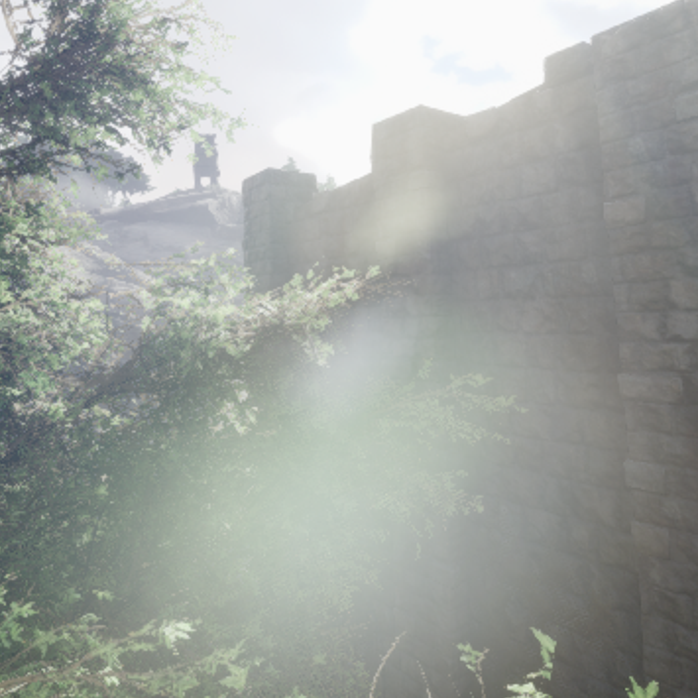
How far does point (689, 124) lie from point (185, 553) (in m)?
6.25

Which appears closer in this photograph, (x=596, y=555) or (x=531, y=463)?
(x=596, y=555)

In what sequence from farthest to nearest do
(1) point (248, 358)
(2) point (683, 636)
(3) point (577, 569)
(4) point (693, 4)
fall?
(3) point (577, 569), (2) point (683, 636), (4) point (693, 4), (1) point (248, 358)

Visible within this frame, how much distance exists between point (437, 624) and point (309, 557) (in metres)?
6.62

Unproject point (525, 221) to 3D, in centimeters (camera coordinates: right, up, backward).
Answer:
(249, 181, -852)

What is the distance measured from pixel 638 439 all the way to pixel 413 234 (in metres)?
4.52

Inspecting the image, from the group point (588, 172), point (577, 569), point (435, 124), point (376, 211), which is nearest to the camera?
point (588, 172)

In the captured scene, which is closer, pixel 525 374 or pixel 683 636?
pixel 683 636

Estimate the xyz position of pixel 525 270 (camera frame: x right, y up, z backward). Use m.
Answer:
(2.49, 1.13, -8.58)

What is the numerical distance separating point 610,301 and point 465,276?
2459mm

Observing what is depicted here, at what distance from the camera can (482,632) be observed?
9.66 metres

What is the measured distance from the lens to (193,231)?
250ft

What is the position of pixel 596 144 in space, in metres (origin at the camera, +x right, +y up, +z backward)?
(3.14, 2.60, -7.56)

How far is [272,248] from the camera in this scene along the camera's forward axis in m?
13.6

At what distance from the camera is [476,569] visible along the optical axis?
9694 mm

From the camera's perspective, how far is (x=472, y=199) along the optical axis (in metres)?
9.28

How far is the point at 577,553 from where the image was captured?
826 cm

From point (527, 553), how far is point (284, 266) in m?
7.74

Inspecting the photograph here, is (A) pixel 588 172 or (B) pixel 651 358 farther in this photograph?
(A) pixel 588 172

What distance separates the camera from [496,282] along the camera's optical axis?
9.02 meters

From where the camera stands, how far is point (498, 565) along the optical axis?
9333 millimetres

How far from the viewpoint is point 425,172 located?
31.1ft

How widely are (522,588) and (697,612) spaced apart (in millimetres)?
2682
